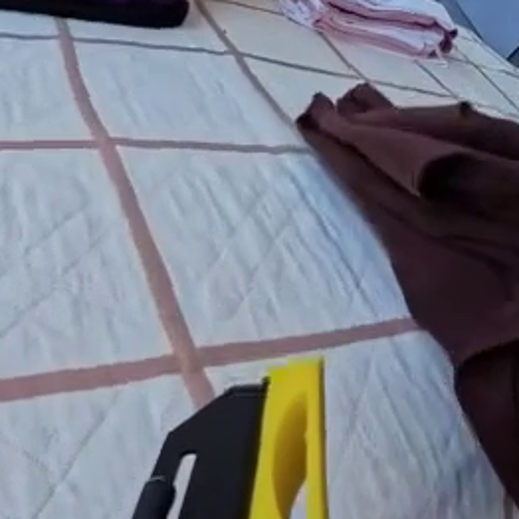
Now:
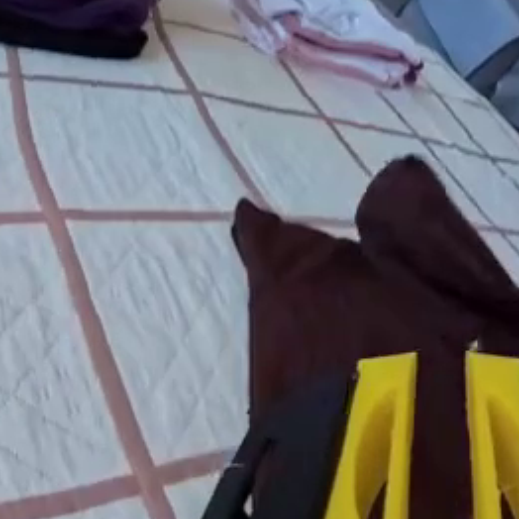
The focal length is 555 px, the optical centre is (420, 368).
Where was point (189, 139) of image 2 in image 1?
[232, 89]
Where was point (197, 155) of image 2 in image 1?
[240, 101]
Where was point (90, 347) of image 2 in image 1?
[137, 246]
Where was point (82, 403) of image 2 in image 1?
[127, 291]
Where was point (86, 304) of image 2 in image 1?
[134, 211]
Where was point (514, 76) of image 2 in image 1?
out of view
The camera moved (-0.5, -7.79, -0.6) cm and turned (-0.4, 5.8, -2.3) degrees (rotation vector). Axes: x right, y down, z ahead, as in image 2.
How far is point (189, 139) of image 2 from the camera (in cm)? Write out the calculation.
Same point in image 1: (232, 89)
Lens distortion: too large to triangulate
Estimated depth ~ 52.2 cm
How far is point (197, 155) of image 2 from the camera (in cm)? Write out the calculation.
Same point in image 1: (240, 101)
Lens distortion: too large to triangulate
Estimated depth ~ 51.2 cm
